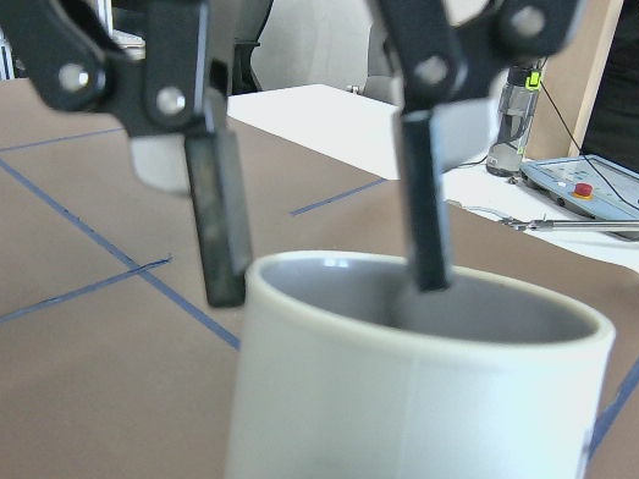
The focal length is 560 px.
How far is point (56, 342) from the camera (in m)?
0.452
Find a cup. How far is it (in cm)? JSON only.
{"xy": [391, 401], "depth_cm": 9.5}
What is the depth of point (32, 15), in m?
0.105
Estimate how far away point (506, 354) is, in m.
0.092
